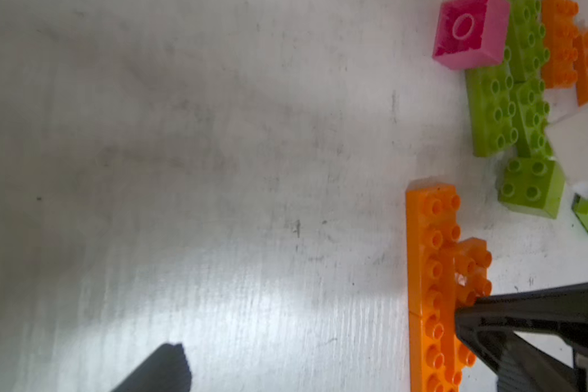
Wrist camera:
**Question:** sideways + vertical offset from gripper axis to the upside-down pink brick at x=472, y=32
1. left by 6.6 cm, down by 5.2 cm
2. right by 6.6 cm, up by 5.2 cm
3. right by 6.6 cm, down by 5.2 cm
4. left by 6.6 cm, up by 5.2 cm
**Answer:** 2

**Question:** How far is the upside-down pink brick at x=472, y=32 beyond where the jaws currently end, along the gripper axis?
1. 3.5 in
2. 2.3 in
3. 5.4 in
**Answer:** 3

